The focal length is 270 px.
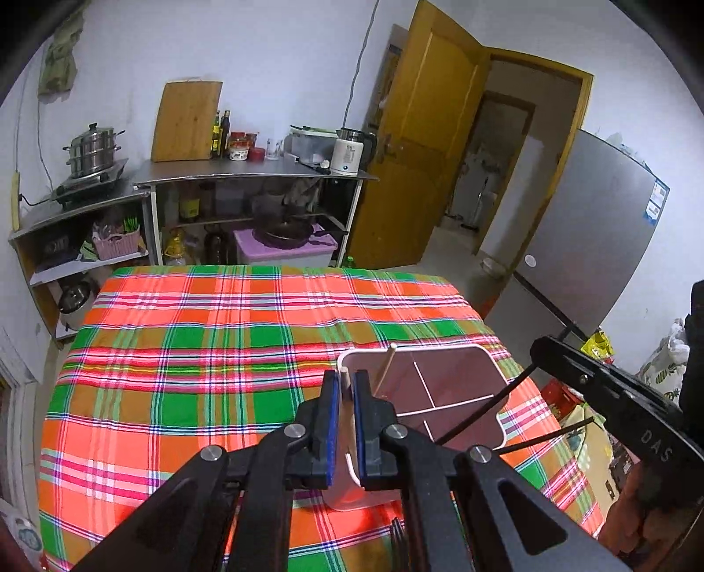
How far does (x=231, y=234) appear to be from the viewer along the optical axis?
4.569ft

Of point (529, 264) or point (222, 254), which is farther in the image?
point (222, 254)

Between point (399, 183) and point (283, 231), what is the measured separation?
803 mm

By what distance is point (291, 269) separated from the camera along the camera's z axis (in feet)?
1.682

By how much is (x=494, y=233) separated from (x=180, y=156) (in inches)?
119.96

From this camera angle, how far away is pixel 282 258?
1.319 m

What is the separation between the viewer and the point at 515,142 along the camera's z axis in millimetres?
2320

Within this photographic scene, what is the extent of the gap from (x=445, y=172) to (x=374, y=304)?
1718 mm

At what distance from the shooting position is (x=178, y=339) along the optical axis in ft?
1.007

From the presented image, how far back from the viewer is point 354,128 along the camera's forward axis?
4.958 ft

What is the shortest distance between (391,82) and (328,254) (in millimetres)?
1106

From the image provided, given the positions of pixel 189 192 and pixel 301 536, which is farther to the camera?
pixel 189 192

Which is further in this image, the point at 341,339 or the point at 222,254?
the point at 222,254

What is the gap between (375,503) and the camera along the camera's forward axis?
0.711 ft

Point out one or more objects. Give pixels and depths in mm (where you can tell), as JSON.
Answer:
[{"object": "pale wooden chopstick", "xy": [346, 379]}, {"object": "plaid tablecloth", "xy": [220, 352], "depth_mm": 311}, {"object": "divided caddy", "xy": [457, 387], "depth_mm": 250}]

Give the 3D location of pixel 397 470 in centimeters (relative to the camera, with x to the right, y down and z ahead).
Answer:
(1.4, 4.6, 6.6)

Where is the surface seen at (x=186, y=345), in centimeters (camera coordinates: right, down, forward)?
(-21.0, 4.9, 30.3)

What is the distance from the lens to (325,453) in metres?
0.071
